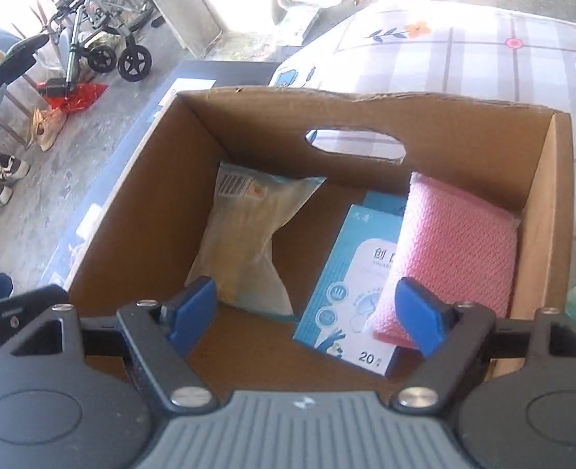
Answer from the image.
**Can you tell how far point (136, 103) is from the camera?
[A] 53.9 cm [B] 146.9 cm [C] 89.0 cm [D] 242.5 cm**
[B]

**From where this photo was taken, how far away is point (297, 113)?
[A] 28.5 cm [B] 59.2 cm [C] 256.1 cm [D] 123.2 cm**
[A]

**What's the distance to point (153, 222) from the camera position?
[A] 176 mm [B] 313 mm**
[B]

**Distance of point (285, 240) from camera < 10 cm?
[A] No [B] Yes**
[A]

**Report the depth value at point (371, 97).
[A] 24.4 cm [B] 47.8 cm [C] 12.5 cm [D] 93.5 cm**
[A]

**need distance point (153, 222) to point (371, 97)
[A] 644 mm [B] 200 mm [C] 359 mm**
[B]

